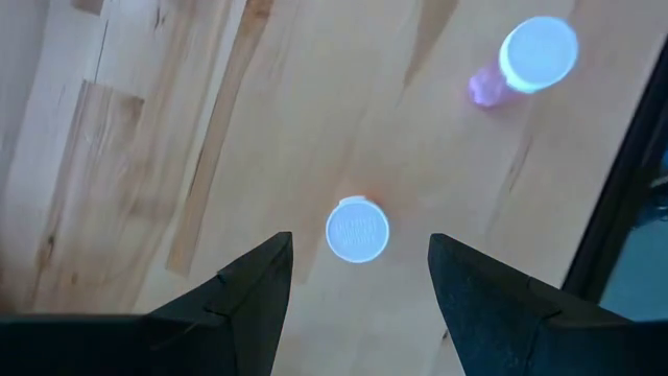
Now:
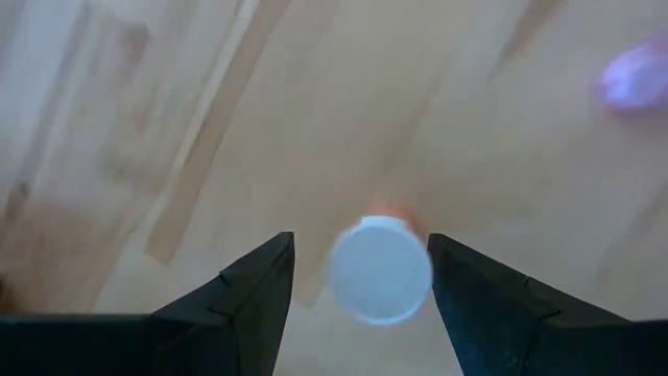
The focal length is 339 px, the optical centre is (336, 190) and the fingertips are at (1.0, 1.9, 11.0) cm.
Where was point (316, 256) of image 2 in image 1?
[310, 245]
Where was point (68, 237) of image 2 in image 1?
[97, 271]
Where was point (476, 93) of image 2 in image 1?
[394, 109]
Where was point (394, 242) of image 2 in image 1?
[364, 211]
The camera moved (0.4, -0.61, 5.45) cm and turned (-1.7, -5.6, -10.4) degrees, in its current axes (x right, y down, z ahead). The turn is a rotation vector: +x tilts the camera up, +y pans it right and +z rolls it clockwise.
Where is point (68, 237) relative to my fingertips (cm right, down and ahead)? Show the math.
Same point in image 1: (97, 271)
Lens distortion: small
With the camera's turn undone = (97, 271) rotated by (1.7, 5.6, 10.4) degrees = (136, 217)
Disparity in x = 136 − 68 = 68 px
Pixels from centre = 136 − 336 = -200 px
Depth = (focal length × move right − pixels from centre × move ahead) ÷ disparity = (339 × 0.4 − (-200) × 5.45) ÷ 68 = (135.6 − (-1090)) ÷ 68 = 1225.6 ÷ 68 = 18.0 cm
Right of the camera ≈ -14.4 cm
Down from the camera ≈ 2.5 cm
From the fingertips = (right, down, depth) − fingertips = (-14.4, 2.5, 18.0) − (1.0, 1.9, 11.0) = (-15.4, 0.6, 7.0) cm
Between the fingers? no
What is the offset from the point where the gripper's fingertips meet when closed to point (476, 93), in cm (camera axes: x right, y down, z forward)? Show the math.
Same point in image 1: (394, 109)
Lens distortion: small
With the camera's turn undone = (394, 109) rotated by (1.7, 5.6, 10.4) degrees = (444, 112)
Disparity in x = 444 − 476 = -32 px
Pixels from centre = 444 − 336 = 108 px
Depth = (focal length × move right − pixels from centre × move ahead) ÷ disparity = (339 × 0.4 − 108 × 5.45) ÷ (-32) = (135.6 − 588.6) ÷ (-32) = -453 ÷ (-32) = 14.2 cm
Right of the camera = (x − centre x) × depth ÷ focal length = (476 − 336) × 14.2 ÷ 339 = 5.9 cm
Down from the camera = (y − centre y) × depth ÷ focal length = (93 − 190) × 14.2 ÷ 339 = -4.1 cm
From the fingertips = (right, down, depth) − fingertips = (5.9, -4.1, 14.2) − (1.0, 1.9, 11.0) = (4.9, -6.0, 3.2) cm
Between the fingers? no
